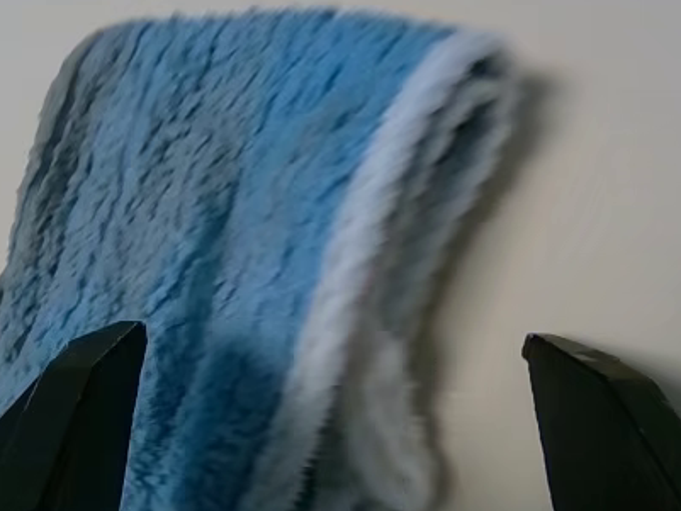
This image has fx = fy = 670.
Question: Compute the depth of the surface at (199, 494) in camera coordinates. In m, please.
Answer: Roughly 0.128 metres from the viewpoint.

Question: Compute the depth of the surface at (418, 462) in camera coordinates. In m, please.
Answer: Roughly 0.132 metres from the viewpoint.

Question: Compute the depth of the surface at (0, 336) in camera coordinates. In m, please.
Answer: Roughly 0.162 metres from the viewpoint.

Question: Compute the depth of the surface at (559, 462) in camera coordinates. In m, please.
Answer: Roughly 0.110 metres from the viewpoint.

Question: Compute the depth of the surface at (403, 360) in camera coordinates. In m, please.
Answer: Roughly 0.134 metres from the viewpoint.

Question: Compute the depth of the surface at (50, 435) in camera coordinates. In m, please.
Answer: Roughly 0.080 metres from the viewpoint.

